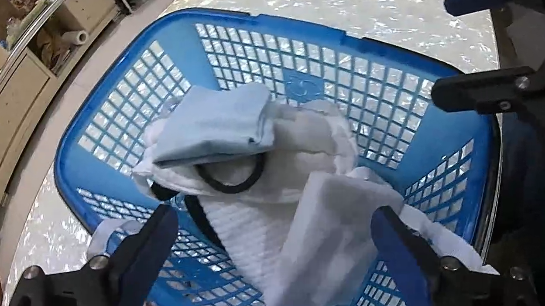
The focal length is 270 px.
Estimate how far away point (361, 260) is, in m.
0.133
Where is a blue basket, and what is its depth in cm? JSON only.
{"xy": [274, 46], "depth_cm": 18.7}
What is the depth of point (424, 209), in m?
0.150
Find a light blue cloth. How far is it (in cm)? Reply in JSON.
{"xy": [211, 125], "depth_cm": 14.6}
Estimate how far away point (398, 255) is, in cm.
8.0
